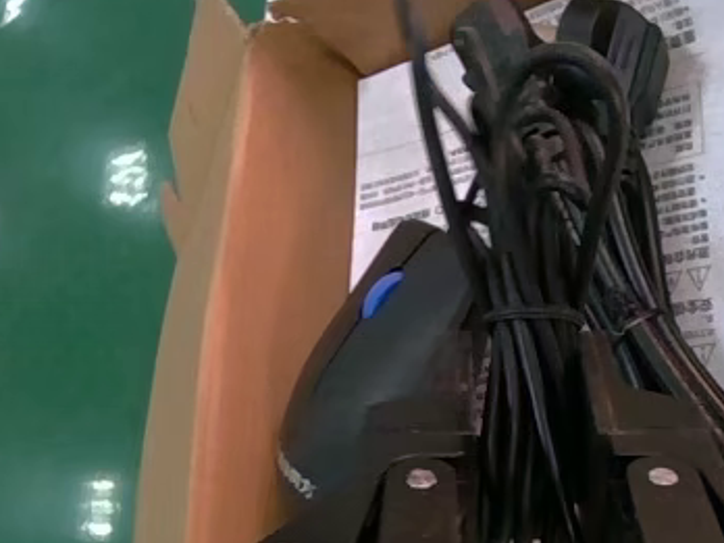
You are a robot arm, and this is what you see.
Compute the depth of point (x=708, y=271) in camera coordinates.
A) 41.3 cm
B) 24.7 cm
B) 24.7 cm
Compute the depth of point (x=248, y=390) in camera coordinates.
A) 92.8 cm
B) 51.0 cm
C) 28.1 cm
C) 28.1 cm
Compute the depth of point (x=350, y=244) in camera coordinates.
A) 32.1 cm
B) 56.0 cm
A) 32.1 cm
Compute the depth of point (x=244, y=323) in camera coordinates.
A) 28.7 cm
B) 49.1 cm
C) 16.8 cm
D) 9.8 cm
A) 28.7 cm
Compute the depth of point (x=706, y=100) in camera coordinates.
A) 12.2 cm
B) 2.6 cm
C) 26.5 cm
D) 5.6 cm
C) 26.5 cm
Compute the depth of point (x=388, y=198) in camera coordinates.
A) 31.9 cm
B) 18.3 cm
A) 31.9 cm
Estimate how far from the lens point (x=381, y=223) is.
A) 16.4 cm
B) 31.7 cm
B) 31.7 cm
